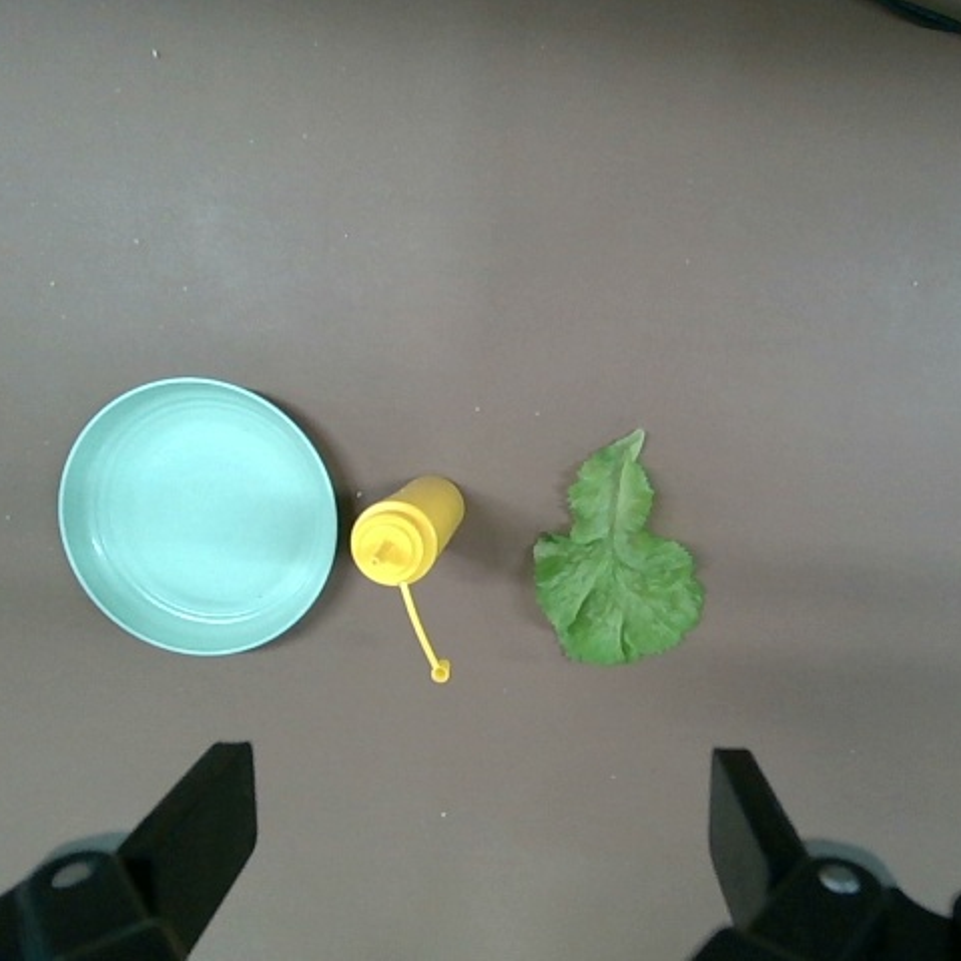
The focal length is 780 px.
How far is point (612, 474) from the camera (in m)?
0.549
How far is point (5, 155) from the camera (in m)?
0.535
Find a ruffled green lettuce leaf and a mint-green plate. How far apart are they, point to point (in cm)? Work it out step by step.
Ruffled green lettuce leaf: pixel (622, 570), depth ≈ 55.7 cm
Mint-green plate: pixel (197, 516), depth ≈ 56.1 cm
Offset in the image plane ≈ 31.0 cm
Depth offset = 56.1 - 55.7 = 0.4 cm
Total distance = sqrt(offset in the image plane^2 + depth offset^2) = sqrt(31.0^2 + 0.4^2) = 31.0 cm
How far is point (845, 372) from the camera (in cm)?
54.4
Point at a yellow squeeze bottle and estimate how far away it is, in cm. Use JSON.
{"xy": [408, 532], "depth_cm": 41.5}
